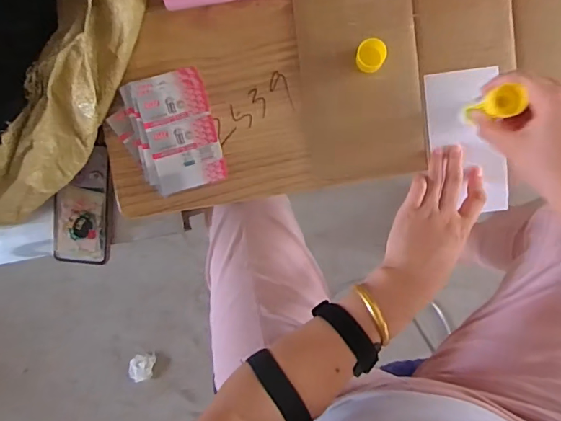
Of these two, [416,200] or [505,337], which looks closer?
[416,200]

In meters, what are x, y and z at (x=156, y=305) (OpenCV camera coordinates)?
(-0.325, 0.249, 1.185)

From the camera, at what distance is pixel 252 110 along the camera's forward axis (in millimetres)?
540

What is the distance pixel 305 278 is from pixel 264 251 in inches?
2.50

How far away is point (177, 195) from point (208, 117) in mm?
100

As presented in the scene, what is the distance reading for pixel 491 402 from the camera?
480 mm

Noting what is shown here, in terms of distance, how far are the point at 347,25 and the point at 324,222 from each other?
24.14 inches

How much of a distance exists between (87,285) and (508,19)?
3.559ft

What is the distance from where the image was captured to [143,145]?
0.53m

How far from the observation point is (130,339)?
47.43 inches

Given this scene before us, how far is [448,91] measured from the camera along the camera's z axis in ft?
1.66

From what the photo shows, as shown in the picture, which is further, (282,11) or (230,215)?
(230,215)

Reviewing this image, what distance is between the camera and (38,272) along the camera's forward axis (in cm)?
122.3

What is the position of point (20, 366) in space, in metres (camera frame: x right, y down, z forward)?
(-0.756, 0.454, 1.312)

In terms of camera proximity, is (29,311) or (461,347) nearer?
(461,347)

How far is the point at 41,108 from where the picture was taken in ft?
1.46

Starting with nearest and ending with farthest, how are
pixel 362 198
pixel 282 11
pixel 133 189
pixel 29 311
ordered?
pixel 282 11
pixel 133 189
pixel 362 198
pixel 29 311

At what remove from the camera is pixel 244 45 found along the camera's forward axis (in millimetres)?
529

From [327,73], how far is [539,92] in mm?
217

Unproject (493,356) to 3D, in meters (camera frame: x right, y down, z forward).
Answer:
(0.250, 0.171, 0.529)

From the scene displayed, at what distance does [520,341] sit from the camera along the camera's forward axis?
52.5 centimetres

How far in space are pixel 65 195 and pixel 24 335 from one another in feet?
2.92

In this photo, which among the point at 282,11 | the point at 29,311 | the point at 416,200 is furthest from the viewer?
the point at 29,311
